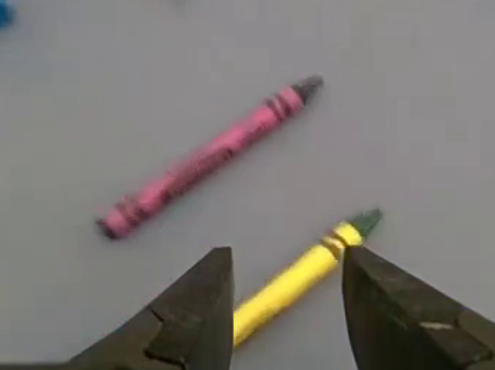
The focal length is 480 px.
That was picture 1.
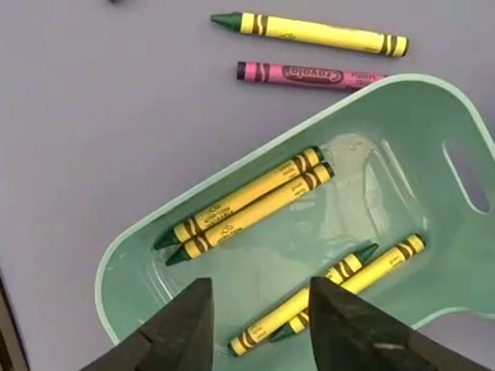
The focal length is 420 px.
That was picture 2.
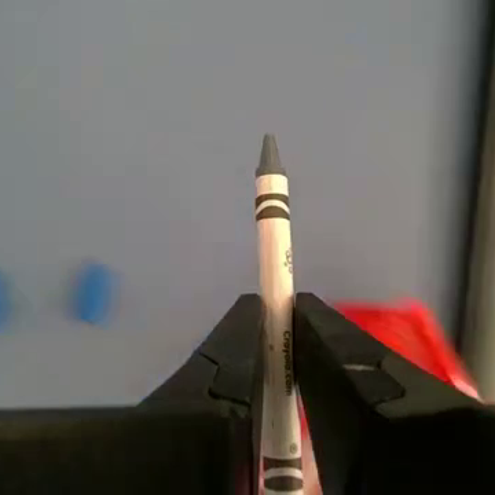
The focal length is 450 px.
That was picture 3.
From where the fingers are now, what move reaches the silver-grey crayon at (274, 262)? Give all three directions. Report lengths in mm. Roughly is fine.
2 mm left, 17 mm up and 3 mm back
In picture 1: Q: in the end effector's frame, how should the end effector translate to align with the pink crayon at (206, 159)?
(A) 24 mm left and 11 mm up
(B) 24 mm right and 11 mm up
(A)
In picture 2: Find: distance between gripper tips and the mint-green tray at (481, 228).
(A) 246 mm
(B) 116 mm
(B)
